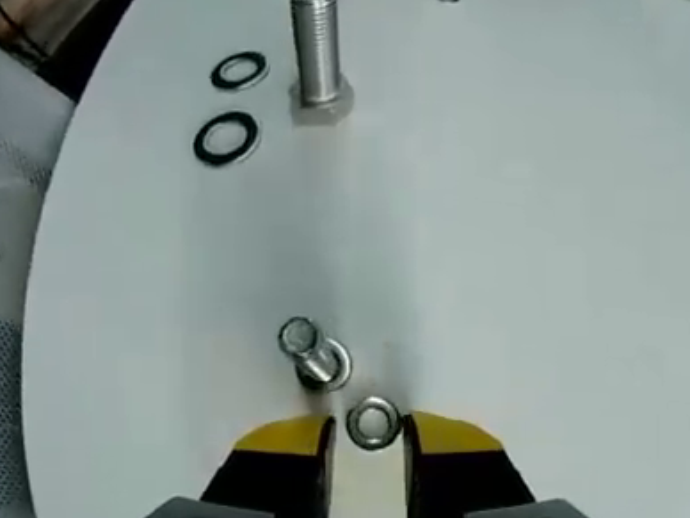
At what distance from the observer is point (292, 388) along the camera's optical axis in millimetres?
130

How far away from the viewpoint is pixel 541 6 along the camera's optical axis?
23.7cm

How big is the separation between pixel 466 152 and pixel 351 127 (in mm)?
58

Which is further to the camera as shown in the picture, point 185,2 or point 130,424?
point 185,2

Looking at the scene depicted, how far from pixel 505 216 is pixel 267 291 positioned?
10.6 centimetres

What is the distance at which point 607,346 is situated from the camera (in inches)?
5.10

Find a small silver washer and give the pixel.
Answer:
[372, 420]

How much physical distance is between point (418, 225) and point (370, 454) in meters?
0.092

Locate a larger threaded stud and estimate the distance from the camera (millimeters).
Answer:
(317, 45), 140 millimeters

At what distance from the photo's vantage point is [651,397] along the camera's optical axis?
118 millimetres

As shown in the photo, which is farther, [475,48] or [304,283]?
[475,48]

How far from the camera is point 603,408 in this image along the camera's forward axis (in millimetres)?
119

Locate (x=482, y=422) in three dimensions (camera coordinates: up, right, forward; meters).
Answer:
(-0.060, 0.050, 0.122)

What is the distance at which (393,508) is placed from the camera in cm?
11.1

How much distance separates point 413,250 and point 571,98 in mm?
152

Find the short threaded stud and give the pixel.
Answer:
(313,356)

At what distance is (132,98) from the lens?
199 mm

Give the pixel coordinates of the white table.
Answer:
(612, 216)

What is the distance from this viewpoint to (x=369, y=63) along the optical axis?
198mm

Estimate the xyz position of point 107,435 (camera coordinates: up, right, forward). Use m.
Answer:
(-0.074, -0.099, 0.121)

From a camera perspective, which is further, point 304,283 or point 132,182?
point 132,182
